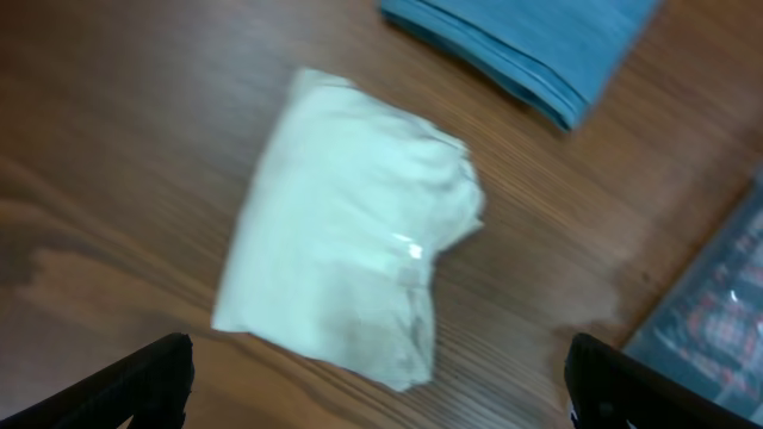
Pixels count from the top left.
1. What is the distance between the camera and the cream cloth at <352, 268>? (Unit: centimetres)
I'd estimate 25.8 cm.
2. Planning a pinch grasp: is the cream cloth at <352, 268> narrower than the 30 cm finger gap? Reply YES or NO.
YES
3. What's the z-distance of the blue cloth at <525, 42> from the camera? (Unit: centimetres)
The depth is 26.1 cm.
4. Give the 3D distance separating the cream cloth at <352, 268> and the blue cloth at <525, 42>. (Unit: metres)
Somewhere around 0.193 m.
